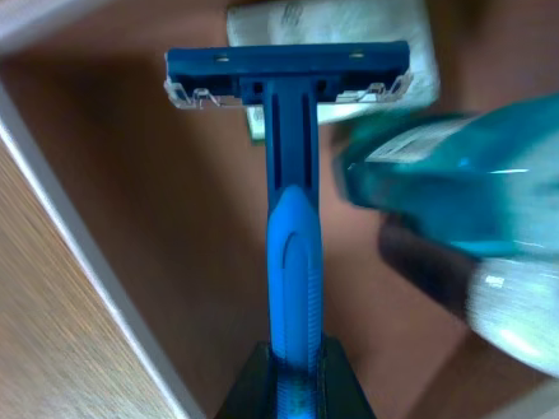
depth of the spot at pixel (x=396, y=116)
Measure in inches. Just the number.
7.7
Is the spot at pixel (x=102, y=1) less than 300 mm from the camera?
Yep
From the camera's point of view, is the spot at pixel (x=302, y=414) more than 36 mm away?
Yep
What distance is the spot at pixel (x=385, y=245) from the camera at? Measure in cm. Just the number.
22.1
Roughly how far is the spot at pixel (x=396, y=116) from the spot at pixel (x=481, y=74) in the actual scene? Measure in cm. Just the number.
6.3
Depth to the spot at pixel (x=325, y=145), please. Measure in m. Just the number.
0.213
